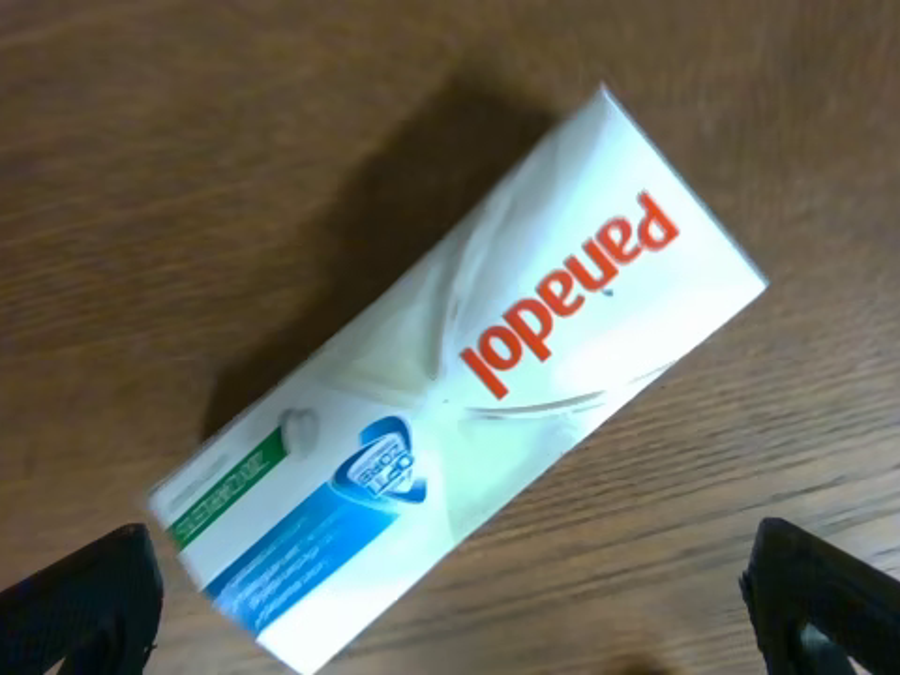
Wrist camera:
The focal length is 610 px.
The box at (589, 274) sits 0.06 metres from the gripper's fingertips.
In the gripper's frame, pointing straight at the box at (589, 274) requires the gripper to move up.
